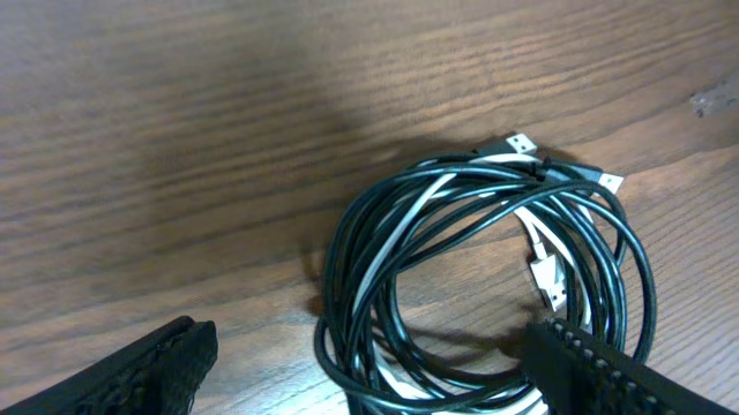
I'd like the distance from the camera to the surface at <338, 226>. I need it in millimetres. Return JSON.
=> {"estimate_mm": 155}
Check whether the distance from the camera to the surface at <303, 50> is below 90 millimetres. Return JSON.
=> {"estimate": false}
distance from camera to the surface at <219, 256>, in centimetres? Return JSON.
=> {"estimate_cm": 15}
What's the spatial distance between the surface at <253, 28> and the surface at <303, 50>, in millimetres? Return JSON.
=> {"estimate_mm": 24}
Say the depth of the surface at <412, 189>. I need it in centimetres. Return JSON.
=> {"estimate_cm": 16}
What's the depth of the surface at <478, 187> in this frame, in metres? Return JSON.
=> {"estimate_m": 0.16}
